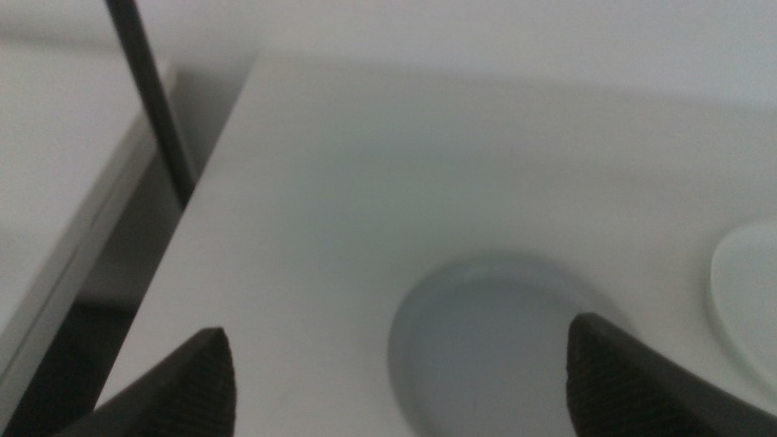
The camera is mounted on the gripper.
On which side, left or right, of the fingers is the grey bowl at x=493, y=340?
right
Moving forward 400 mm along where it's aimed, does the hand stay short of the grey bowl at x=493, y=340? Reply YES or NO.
NO
